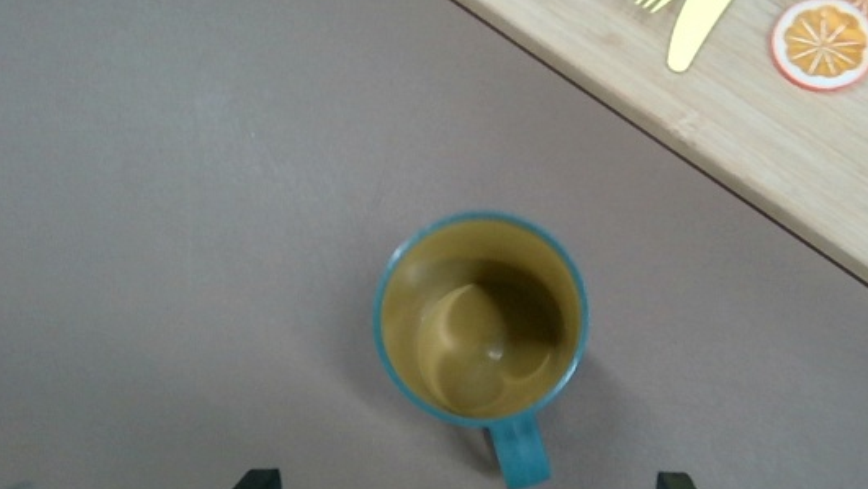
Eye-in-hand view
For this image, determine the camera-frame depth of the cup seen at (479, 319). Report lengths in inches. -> 13.2 inches
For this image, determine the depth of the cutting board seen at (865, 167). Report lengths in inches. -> 13.6 inches
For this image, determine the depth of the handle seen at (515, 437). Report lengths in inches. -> 9.4 inches
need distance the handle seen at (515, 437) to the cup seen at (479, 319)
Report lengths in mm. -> 104 millimeters
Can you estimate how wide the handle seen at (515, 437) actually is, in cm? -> 1.7 centimeters
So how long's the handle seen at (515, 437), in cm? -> 2.6 centimeters
